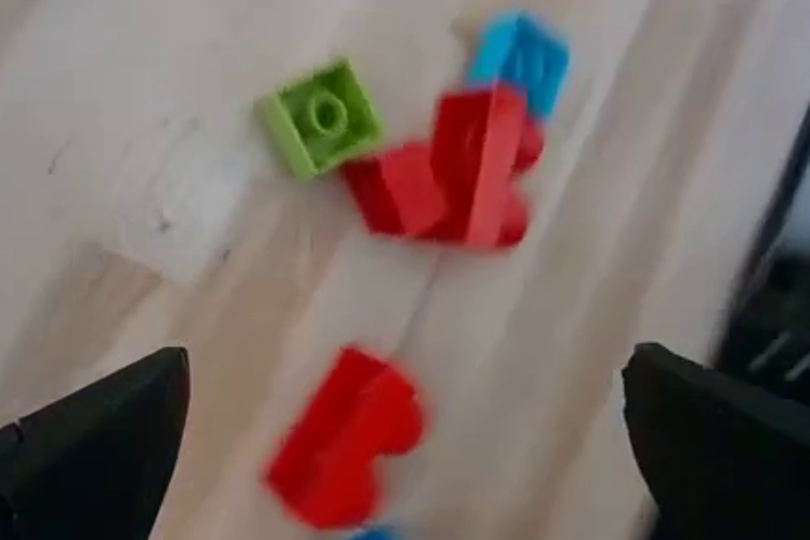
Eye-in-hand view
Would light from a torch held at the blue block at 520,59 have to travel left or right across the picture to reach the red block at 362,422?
left
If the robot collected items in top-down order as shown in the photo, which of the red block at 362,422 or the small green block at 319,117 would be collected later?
the red block
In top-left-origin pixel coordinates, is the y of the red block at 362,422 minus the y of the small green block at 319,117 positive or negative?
positive
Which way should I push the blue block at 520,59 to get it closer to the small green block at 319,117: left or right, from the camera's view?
left
